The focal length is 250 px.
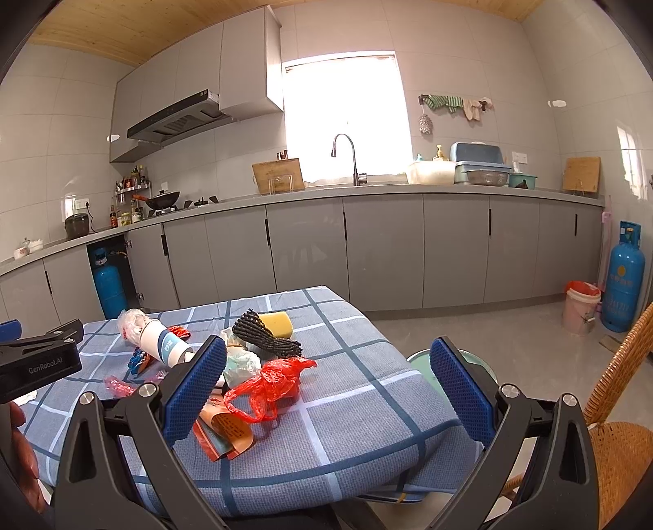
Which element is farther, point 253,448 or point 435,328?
point 435,328

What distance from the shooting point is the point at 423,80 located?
4.789 ft

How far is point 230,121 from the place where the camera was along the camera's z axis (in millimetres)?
1741

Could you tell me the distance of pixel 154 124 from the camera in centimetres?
138.9

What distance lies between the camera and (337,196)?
1288 millimetres

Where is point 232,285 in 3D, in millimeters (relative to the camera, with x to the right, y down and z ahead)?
(-602, 112, 1529)

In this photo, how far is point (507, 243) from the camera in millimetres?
1215

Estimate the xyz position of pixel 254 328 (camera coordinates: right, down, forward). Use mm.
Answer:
(-118, 98, 391)

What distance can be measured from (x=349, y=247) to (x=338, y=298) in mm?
747

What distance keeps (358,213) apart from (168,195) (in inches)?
59.45

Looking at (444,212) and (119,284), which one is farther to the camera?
(119,284)

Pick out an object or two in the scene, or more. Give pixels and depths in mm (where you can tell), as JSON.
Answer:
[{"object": "red bag", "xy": [269, 383], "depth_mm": 278}, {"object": "black scrubbing cloth", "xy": [265, 336], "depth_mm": 392}, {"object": "blue gas cylinder", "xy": [625, 281]}, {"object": "cup", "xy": [165, 343], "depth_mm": 343}, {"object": "wicker chair", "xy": [623, 448]}]

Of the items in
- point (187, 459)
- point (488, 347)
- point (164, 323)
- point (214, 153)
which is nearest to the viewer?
point (187, 459)

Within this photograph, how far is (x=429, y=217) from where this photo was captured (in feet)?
4.109

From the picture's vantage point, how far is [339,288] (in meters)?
1.438

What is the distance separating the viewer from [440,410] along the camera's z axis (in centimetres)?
24.9

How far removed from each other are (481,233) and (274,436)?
4.642 ft

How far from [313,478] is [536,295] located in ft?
5.915
